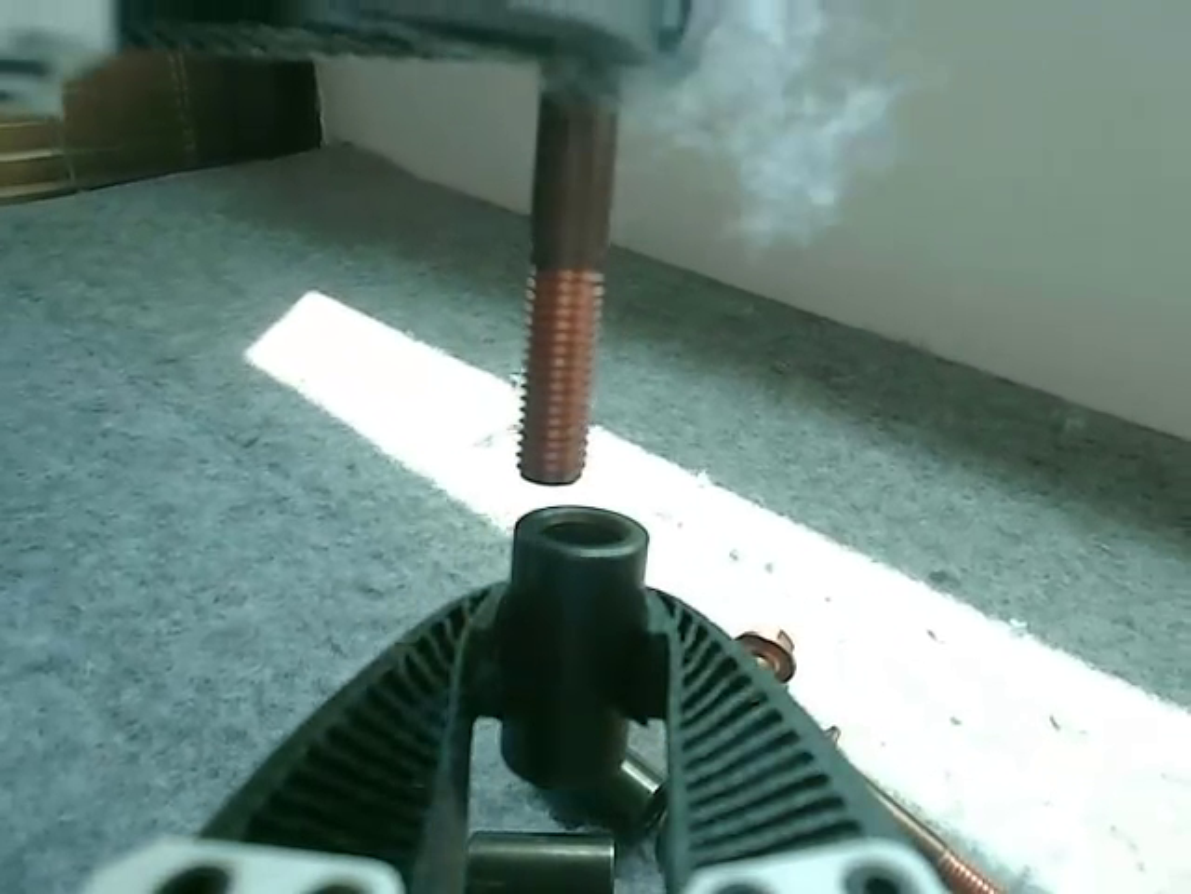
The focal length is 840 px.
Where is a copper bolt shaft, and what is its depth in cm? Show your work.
Position in the image: (577, 116)
Edge pixels: (548, 482), (580, 89)
Apparent span = sqrt((580 - 548)^2 + (482 - 89)^2) = 394 px
Real span: about 4.6 cm
Distance from the camera = focal length * real span / apparent span = 840 * 4.6 / 394 = 9.8 cm
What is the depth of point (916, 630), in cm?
28.1
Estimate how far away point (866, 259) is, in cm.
45.7
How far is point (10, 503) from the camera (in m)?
0.304
